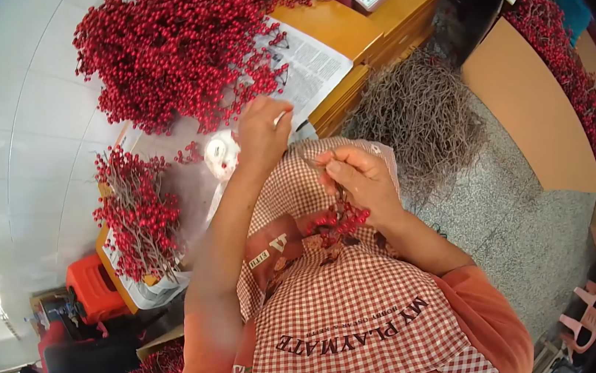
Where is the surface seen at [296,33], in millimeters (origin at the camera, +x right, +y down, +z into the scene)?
(0, -364, 456)

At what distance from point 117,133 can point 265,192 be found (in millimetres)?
745

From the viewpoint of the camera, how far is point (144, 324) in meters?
1.209

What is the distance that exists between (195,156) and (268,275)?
337 mm

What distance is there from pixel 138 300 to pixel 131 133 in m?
0.771

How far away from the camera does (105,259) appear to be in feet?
2.858

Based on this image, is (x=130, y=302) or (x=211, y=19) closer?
(x=211, y=19)

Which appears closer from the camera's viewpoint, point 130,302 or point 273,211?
point 273,211

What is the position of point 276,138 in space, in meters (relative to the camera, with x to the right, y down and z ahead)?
(-0.030, -0.068, 0.318)

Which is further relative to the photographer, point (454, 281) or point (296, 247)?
point (296, 247)

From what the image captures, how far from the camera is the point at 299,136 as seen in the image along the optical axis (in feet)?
2.101

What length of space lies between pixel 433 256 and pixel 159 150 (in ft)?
2.248

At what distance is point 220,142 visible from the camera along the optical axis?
0.441 m

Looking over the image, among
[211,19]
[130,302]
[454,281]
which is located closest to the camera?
[454,281]

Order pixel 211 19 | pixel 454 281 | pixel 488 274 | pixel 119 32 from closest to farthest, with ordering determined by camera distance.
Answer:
pixel 454 281, pixel 119 32, pixel 211 19, pixel 488 274

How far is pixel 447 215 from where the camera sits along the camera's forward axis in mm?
803

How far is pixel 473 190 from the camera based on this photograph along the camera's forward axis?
0.768m

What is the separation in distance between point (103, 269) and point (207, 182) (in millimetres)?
1040

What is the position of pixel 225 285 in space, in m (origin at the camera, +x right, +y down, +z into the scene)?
(-0.107, 0.147, 0.305)

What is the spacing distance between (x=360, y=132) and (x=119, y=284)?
4.396ft

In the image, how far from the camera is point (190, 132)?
0.533 m

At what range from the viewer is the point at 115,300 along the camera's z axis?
0.779 meters

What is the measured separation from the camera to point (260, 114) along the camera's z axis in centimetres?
30.2
